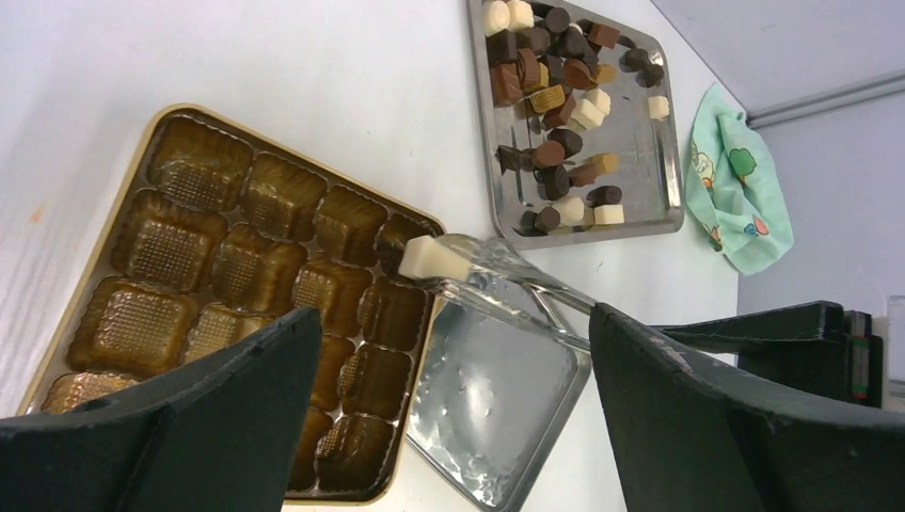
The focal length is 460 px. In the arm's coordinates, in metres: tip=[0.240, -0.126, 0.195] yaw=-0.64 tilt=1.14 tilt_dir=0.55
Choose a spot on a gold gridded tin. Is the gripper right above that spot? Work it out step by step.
Gold gridded tin: pixel (247, 235)
Going straight down, the gripper lands at: (276, 315)
Gap right in the image ≈ -0.022 m
Gap up in the image ≈ 0.047 m
Image right, in the arm's axes = (cos(yaw), sin(yaw)) = (cos(-0.64), sin(-0.64)) = (0.802, -0.597)
Image up, in the arm's axes = (-sin(yaw), cos(yaw)) = (0.597, 0.802)
Move = gap right × image right + gap up × image up = -0.022 × (0.802, -0.597) + 0.047 × (0.597, 0.802) = (0.010, 0.051) m
Target = tip + move = (0.240, -0.126) + (0.010, 0.051) = (0.250, -0.075) m
Distance to move = √(0.010² + 0.051²) = 0.052 m
Lined up (within 0.02 m)? 0.052 ≥ 0.02, so no
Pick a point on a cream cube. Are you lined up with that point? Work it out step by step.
Cream cube: pixel (607, 213)
Going straight down, the gripper lands at: (276, 315)
Gap right in the image ≈ 0.340 m
Gap up in the image ≈ 0.106 m
Image right, in the arm's axes = (cos(yaw), sin(yaw)) = (cos(-0.64), sin(-0.64)) = (0.802, -0.597)
Image up, in the arm's axes = (-sin(yaw), cos(yaw)) = (0.597, 0.802)
Move = gap right × image right + gap up × image up = 0.340 × (0.802, -0.597) + 0.106 × (0.597, 0.802) = (0.336, -0.118) m
Target = tip + move = (0.240, -0.126) + (0.336, -0.118) = (0.576, -0.244) m
Distance to move = √(0.336² + (-0.118)²) = 0.356 m
Lined up (within 0.02 m)? 0.356 ≥ 0.02, so no
